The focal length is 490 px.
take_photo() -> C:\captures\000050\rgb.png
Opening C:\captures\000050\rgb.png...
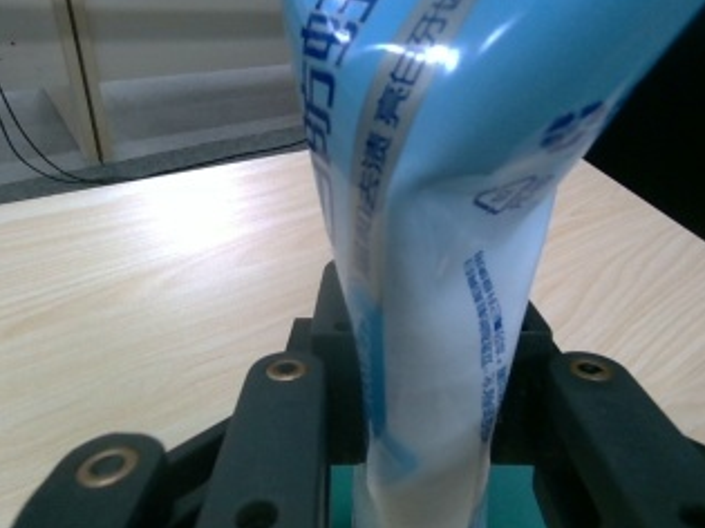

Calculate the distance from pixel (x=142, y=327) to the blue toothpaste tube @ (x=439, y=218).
25.8 cm.
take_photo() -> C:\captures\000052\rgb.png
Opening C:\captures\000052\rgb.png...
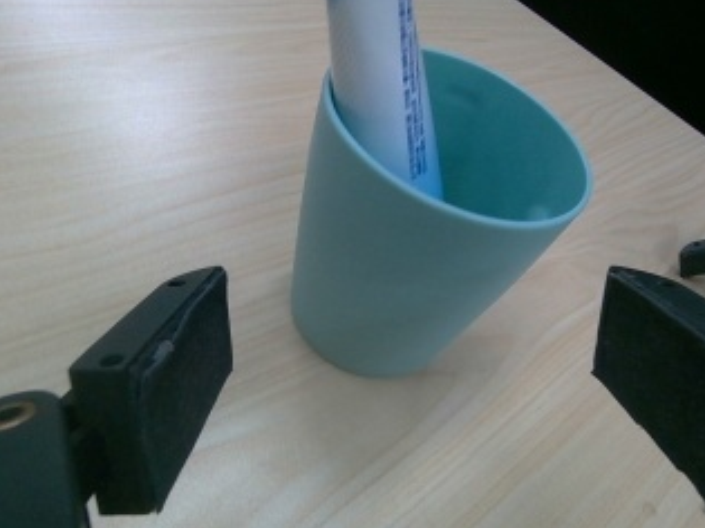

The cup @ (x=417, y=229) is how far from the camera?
12.3 cm.
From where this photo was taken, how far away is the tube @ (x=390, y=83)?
12.1 cm.
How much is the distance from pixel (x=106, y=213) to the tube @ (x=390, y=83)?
15.0 cm.
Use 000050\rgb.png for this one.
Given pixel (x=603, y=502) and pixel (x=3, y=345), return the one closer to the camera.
Pixel (x=603, y=502).
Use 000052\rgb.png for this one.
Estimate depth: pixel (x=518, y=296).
25.1 cm.
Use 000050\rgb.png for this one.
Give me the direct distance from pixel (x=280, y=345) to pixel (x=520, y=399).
21.4 cm.
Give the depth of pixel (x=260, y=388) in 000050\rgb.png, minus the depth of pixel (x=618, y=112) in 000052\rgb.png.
-37.2 cm.
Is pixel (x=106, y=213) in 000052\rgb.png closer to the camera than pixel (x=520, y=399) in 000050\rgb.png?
No.
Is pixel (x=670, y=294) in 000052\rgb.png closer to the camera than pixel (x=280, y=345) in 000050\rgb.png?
Yes.
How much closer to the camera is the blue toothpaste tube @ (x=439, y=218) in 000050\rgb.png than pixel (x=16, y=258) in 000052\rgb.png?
13.3 cm.
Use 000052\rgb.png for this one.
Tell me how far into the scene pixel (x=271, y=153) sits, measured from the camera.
27.0 cm.
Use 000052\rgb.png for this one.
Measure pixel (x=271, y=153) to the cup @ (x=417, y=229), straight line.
16.7 cm.
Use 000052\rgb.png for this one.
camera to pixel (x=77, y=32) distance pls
28.9 cm.
